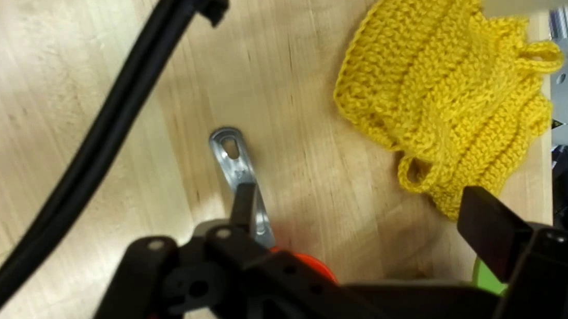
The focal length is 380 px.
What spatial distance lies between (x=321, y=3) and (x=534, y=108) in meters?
0.212

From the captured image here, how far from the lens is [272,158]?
24.3cm

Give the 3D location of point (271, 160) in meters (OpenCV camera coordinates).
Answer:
(-0.008, 0.000, 0.243)

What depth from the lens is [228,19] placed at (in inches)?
8.64

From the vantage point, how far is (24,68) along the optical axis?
0.595 feet

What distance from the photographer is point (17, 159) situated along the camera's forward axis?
0.185m

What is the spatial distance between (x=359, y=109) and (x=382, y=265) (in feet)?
0.439

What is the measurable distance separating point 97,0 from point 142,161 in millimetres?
84

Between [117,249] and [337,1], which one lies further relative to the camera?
[337,1]

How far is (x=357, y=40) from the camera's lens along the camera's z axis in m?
0.237

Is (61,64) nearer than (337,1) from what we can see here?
Yes

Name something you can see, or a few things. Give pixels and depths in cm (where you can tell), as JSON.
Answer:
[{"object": "yellow knitted cloth", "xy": [441, 92], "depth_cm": 24.7}, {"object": "cup", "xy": [317, 264]}]

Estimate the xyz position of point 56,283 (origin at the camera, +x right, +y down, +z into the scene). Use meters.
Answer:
(-0.117, 0.064, 0.199)

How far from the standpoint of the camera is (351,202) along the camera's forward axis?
275 mm

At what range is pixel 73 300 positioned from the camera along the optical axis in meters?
0.203

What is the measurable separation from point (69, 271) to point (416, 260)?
251 millimetres

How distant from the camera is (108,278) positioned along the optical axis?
0.209 meters

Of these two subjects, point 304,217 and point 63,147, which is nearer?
point 63,147
